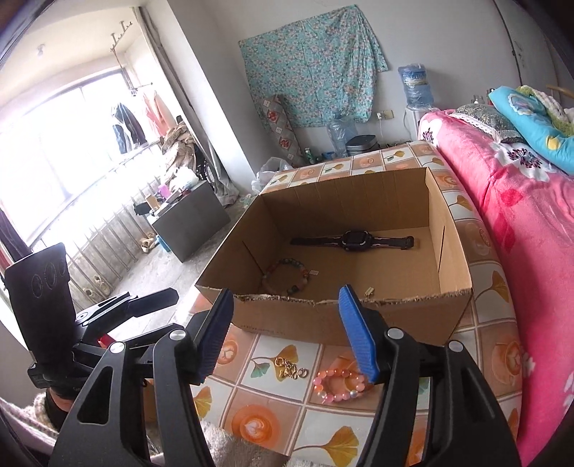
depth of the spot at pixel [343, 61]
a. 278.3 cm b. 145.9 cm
b
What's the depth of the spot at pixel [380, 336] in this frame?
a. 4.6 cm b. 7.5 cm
b
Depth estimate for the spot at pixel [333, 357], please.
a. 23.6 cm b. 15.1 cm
a
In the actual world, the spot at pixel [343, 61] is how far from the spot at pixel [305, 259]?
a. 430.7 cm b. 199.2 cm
b
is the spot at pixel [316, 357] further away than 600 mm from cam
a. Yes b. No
b
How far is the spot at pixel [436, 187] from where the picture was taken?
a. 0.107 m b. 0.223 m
b
